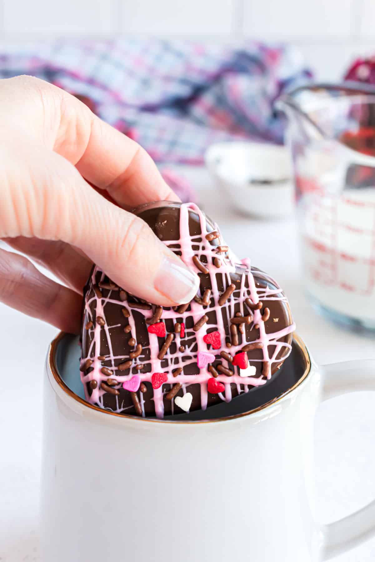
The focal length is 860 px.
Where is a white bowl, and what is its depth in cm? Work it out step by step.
Location: (254, 176)
Edges: (210, 146), (293, 204)
Apparent size = sqrt((293 - 210)^2 + (204 - 146)^2) = 101 px
Actual size ≈ 8.4 cm
Distance from the camera = focal length * actual size / apparent size = 860 * 8.4 / 101 = 71.5 cm
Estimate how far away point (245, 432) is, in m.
0.261
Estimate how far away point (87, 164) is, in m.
0.346
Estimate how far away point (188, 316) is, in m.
0.286
